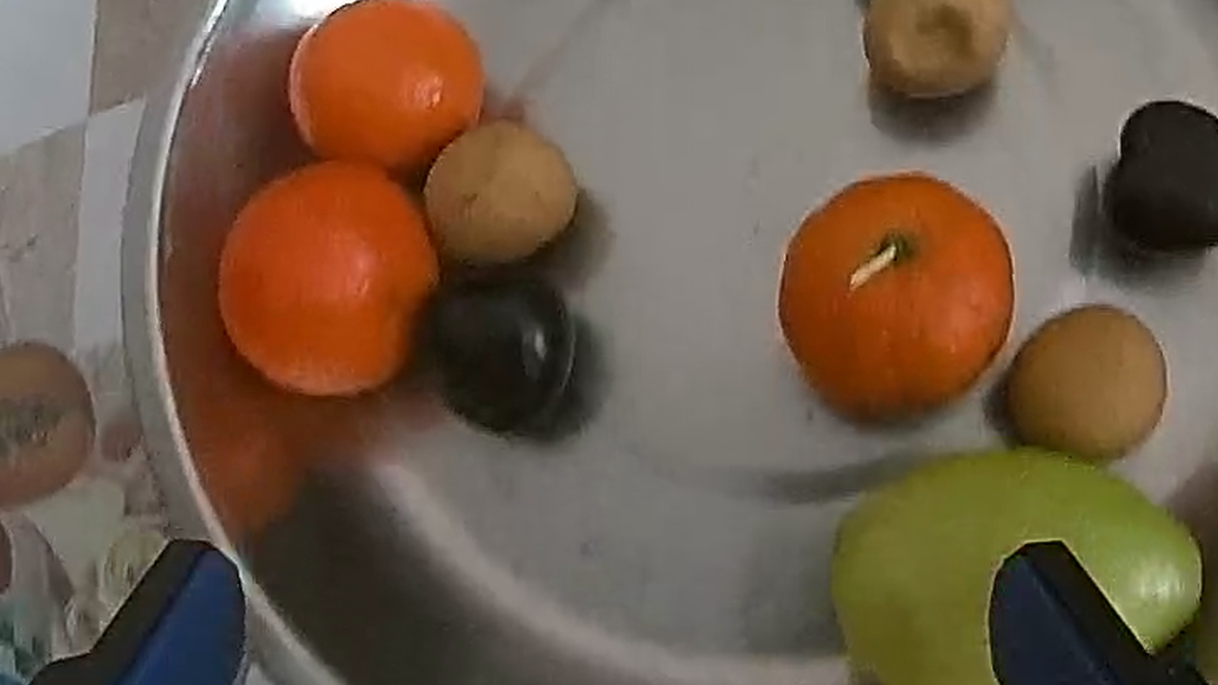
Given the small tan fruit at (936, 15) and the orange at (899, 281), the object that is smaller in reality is the small tan fruit.
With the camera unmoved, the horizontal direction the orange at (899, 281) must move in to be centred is left.
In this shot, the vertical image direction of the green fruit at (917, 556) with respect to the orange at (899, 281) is down.
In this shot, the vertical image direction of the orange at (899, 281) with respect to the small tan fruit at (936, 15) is down.
